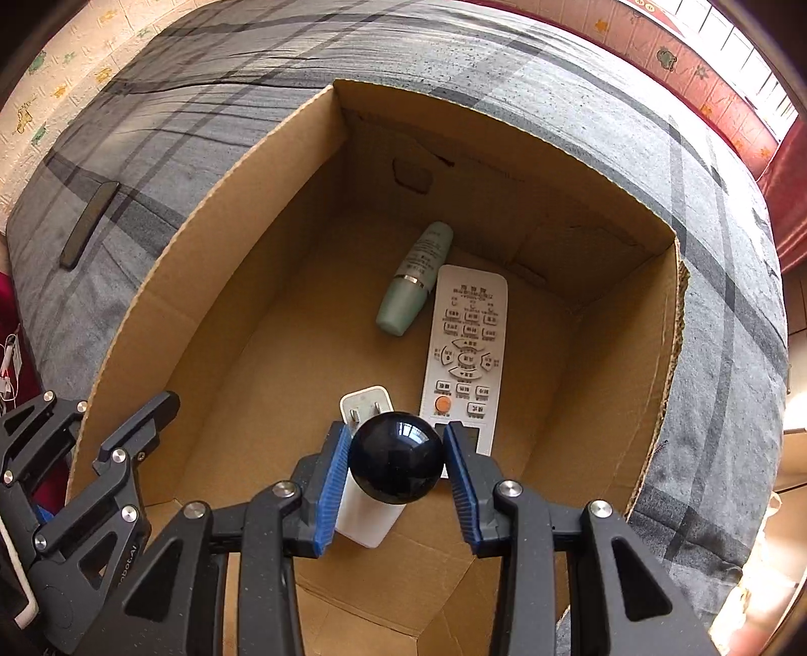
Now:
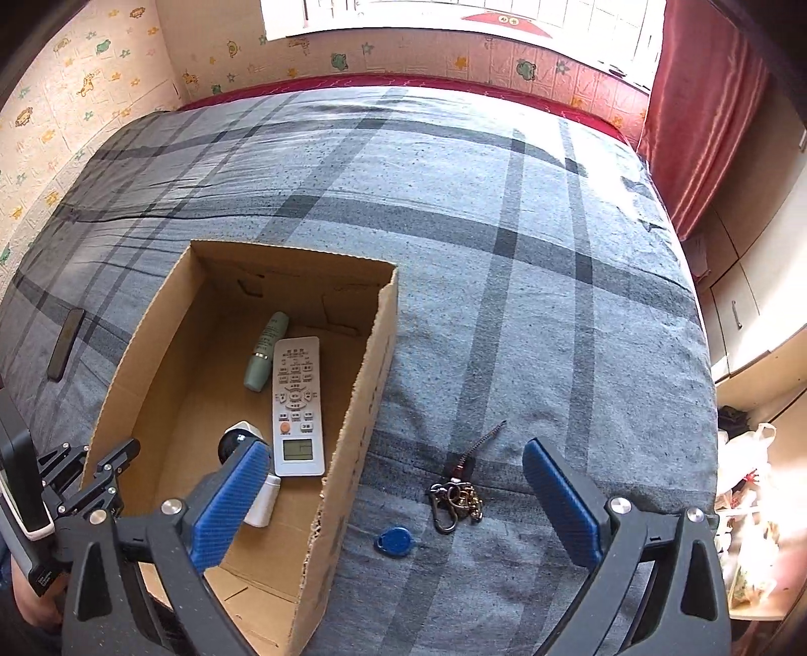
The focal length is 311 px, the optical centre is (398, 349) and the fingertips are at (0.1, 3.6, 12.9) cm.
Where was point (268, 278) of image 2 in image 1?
[460, 168]
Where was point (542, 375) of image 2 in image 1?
[697, 397]
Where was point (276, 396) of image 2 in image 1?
[436, 353]
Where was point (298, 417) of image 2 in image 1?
[467, 392]
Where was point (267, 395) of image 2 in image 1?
[412, 345]
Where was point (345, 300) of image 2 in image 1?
[564, 241]
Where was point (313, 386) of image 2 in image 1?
[495, 349]
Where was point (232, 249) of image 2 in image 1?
[423, 105]
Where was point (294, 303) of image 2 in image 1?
[473, 217]
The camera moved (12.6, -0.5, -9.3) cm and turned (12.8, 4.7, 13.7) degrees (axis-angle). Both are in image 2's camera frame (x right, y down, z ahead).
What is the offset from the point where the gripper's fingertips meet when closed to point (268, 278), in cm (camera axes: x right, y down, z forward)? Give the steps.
Same point in image 1: (460, 168)
Lens distortion: too large to triangulate
Depth by eye ~ 27.4 cm
Right of the camera ~ -12.4 cm
Down from the camera ~ -6.9 cm
Offset = (right, down, depth) - fingertips = (-12.4, -6.9, 27.4) - (0.1, 3.6, 12.9) = (-12.5, -10.5, 14.5) cm
Would closing now pinch that exact spot? no
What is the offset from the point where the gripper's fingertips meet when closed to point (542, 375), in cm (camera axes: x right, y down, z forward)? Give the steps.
Same point in image 1: (697, 397)
Lens distortion: too large to triangulate
Depth by eye ~ 29.6 cm
Right of the camera ~ 14.9 cm
Down from the camera ~ 2.6 cm
Offset = (right, down, depth) - fingertips = (14.9, 2.6, 29.6) - (0.1, 3.6, 12.9) = (14.8, -1.0, 16.7) cm
Would closing now pinch that exact spot? no
